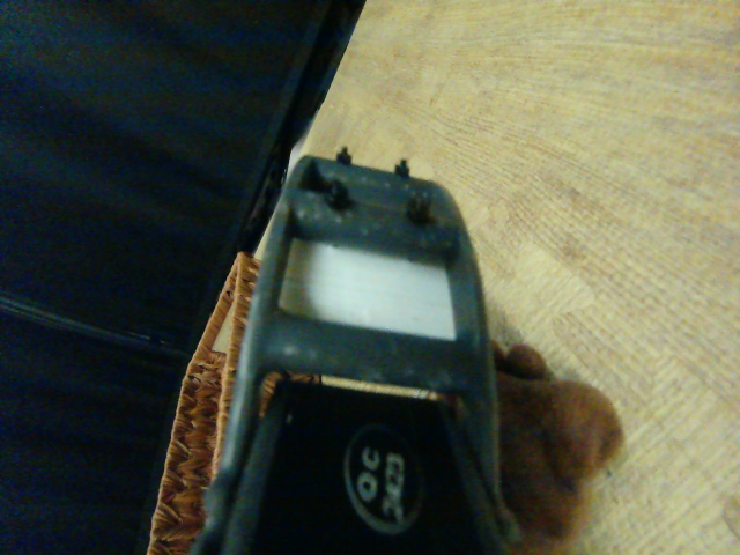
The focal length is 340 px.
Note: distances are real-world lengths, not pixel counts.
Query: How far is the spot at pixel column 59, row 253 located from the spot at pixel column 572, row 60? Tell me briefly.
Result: Looks like 70.1 centimeters.
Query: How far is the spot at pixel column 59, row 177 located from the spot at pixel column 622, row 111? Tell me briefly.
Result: Looks like 66.2 centimeters.
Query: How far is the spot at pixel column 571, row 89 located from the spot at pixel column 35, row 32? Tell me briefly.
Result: Looks like 60.8 centimeters.
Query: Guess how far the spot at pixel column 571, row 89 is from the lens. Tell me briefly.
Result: Around 16.2 centimeters.
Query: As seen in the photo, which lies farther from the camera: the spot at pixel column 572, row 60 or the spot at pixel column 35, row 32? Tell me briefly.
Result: The spot at pixel column 35, row 32 is further away.
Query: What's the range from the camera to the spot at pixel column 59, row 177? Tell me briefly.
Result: 53.9 centimeters from the camera.
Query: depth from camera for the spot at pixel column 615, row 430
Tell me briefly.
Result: It's roughly 11.0 centimeters from the lens.
